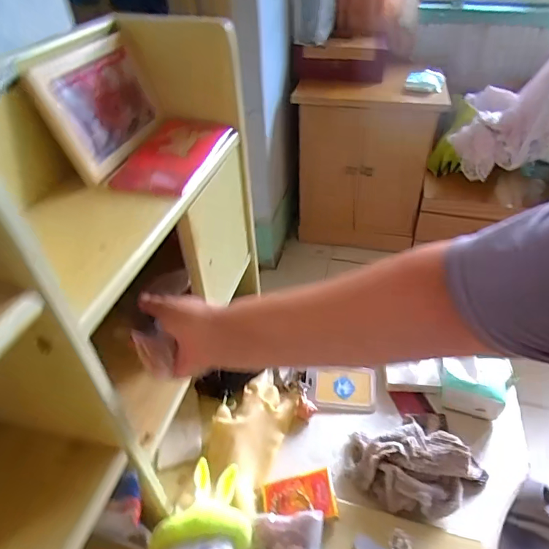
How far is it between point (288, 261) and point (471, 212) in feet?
3.03

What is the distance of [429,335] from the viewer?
13.44 inches

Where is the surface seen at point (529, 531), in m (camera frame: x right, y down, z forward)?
(0.696, 0.695, 1.159)

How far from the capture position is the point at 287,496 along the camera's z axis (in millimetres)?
552

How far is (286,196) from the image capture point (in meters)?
2.08

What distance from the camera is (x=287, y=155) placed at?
77.13 inches

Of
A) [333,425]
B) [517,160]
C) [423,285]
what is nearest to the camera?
[423,285]

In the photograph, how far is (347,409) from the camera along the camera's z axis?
0.66 m

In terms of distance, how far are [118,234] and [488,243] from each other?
353mm

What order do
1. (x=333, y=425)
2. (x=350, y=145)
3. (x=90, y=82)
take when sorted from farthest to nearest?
(x=350, y=145) > (x=333, y=425) > (x=90, y=82)

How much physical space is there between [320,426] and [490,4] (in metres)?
2.20

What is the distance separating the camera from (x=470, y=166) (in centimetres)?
175.8

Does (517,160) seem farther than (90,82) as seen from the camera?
Yes

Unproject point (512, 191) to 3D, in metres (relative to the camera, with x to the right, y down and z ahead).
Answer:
(1.000, -0.348, 1.704)

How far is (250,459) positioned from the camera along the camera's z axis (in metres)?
0.62

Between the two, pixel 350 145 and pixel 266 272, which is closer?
pixel 350 145

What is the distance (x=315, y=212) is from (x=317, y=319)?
1.83 metres

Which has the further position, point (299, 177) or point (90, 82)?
point (299, 177)

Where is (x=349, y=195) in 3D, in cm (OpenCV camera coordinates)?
(37.0, -39.0, 204.5)

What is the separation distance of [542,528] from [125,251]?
134.9cm

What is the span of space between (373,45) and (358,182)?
0.60 meters

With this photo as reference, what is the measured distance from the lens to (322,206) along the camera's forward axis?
2118 millimetres

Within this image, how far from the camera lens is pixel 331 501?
542 millimetres
